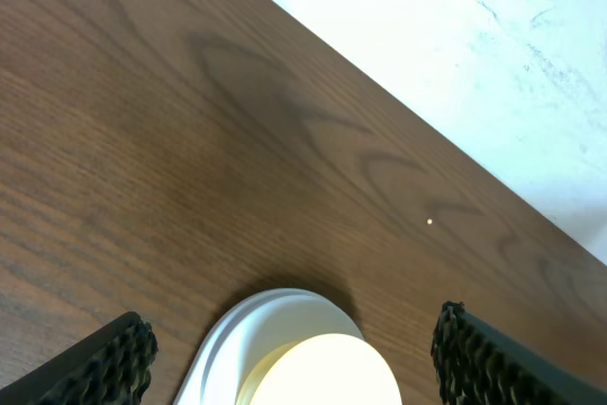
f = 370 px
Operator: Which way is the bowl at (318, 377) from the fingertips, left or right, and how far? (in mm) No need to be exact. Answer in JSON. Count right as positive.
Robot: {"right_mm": 16}
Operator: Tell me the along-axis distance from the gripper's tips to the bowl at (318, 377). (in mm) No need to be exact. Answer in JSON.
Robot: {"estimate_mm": 87}
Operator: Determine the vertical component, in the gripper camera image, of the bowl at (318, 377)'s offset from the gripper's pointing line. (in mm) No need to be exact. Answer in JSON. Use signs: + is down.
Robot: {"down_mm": 128}
